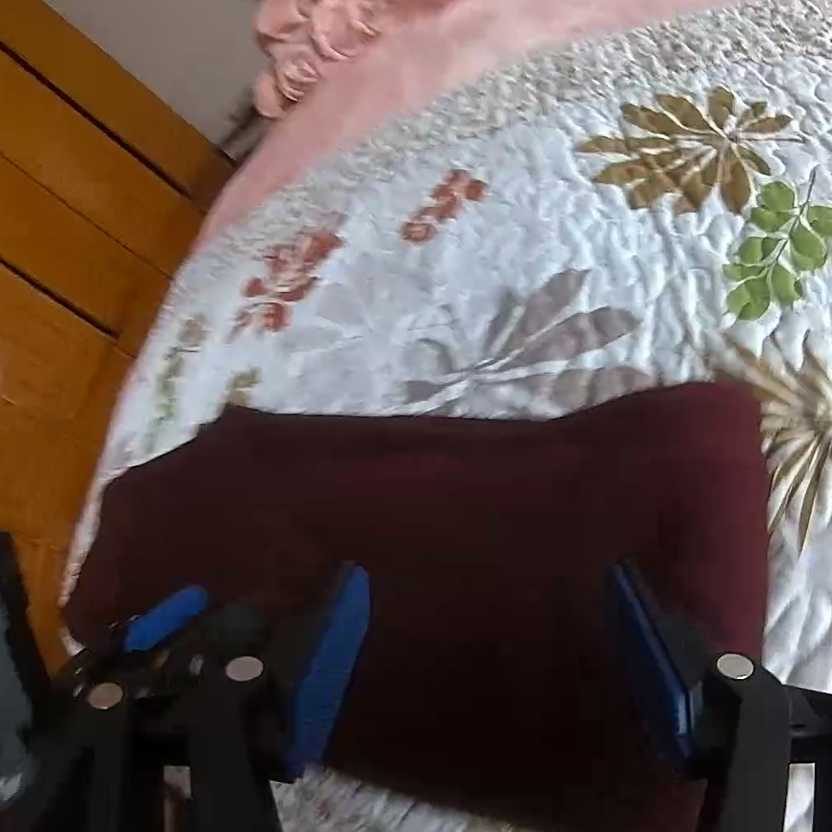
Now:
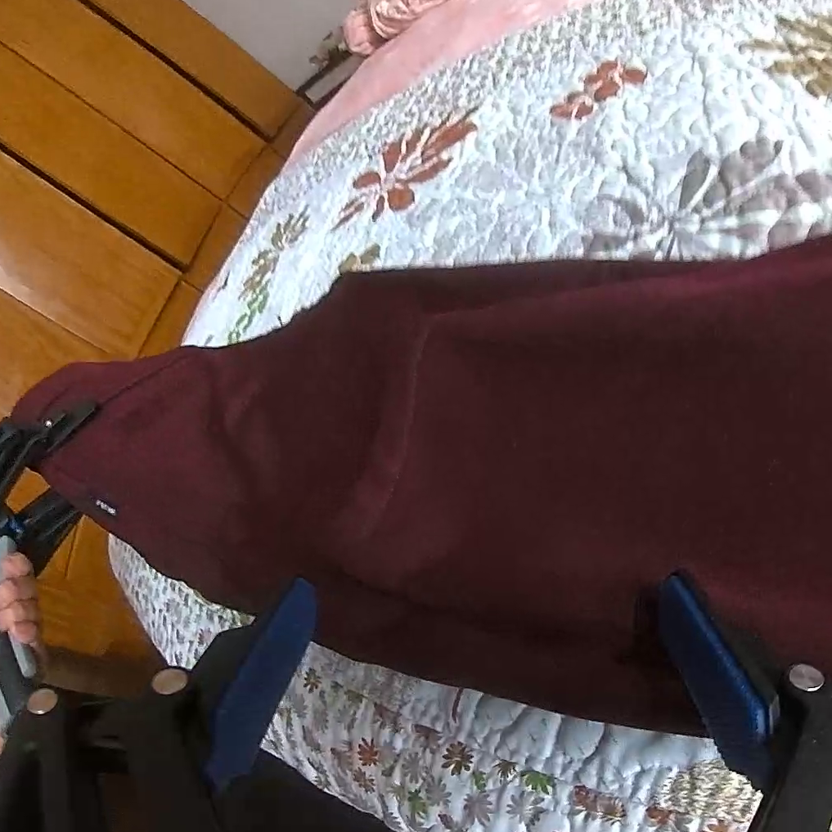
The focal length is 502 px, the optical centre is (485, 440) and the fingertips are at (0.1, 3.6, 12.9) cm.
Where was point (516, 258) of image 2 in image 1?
[353, 404]
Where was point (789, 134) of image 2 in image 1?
[595, 262]
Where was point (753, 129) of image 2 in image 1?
[563, 258]
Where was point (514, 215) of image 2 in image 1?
[357, 354]
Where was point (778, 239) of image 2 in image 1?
[561, 389]
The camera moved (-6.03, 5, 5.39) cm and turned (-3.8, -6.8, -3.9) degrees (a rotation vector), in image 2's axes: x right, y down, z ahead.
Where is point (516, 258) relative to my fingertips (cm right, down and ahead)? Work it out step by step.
In image 1: (353, 404)
Lens distortion: small
With the camera's turn undone = (353, 404) rotated by (3.8, 6.8, 3.9) degrees = (418, 365)
Parallax in y = 365 - 258 = 107 px
Pixels from centre = 365 - 440 = -75 px
Depth = (focal length * move down - pixels from centre * move ahead) / parallax = (502 * 5 - (-75) * 5.39) / 107 = (2510 - (-404.25)) / 107 = 2914.25 / 107 = 27.2 cm
Right of the camera ~ 1.8 cm
Down from the camera ~ -10.4 cm
Offset = (right, down, depth) - fingertips = (1.8, -10.4, 27.2) - (0.1, 3.6, 12.9) = (1.7, -14.0, 14.3) cm
Between the fingers? no
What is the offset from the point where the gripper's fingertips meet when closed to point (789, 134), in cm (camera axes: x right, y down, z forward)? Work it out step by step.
In image 1: (595, 262)
Lens distortion: too large to triangulate
Depth by eye ~ 18.9 cm
Right of the camera ~ 15.8 cm
Down from the camera ~ -15.9 cm
Offset = (right, down, depth) - fingertips = (15.8, -15.9, 18.9) - (0.1, 3.6, 12.9) = (15.7, -19.5, 6.0) cm
Between the fingers? no
